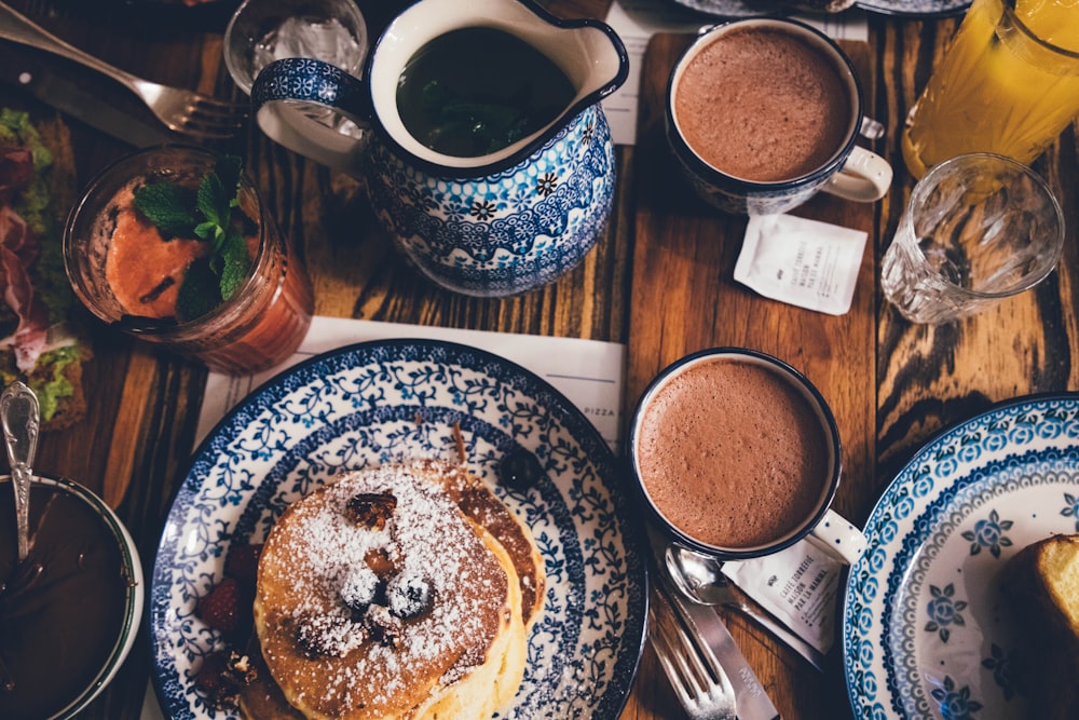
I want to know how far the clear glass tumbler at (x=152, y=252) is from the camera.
It's 54.7 cm away.
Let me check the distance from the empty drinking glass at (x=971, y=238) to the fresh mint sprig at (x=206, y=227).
I get 35.8 cm.
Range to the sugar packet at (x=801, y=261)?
Estimated at 58.3 cm.
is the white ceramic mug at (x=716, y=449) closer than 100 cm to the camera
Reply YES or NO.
YES
